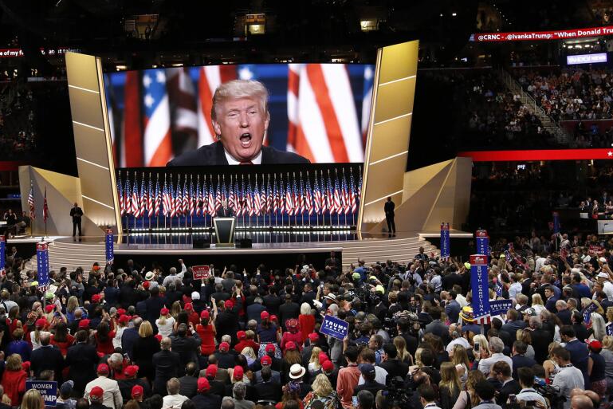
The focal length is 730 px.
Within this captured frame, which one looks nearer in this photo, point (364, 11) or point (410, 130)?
point (410, 130)

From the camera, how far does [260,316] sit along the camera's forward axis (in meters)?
11.6

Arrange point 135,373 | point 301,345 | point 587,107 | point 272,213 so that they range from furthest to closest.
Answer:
point 587,107
point 272,213
point 301,345
point 135,373

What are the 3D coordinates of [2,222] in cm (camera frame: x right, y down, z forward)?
(-1334, 83, 3133)

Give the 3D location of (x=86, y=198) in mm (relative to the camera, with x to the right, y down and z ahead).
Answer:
(-10115, -239, 33063)

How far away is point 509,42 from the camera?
44.7 m

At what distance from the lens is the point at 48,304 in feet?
41.1

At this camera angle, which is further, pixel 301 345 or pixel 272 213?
pixel 272 213

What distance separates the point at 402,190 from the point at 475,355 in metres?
24.1

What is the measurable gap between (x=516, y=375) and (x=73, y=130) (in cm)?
2847

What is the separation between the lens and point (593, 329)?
10.6 m

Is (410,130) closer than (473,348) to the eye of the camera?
No

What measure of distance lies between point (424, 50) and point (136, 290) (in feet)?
92.4

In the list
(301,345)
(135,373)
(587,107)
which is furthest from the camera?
(587,107)

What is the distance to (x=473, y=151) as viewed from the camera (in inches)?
1380

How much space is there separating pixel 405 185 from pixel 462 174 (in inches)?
99.9

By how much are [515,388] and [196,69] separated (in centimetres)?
2677

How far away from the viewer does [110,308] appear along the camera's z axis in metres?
12.0

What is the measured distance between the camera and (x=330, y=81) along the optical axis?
32.2 meters

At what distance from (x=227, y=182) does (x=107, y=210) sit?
555 cm

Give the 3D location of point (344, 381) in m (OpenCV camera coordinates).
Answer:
(0.40, 1.90, 8.11)

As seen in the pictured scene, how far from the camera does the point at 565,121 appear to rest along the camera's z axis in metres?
38.5

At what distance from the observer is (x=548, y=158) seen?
114ft
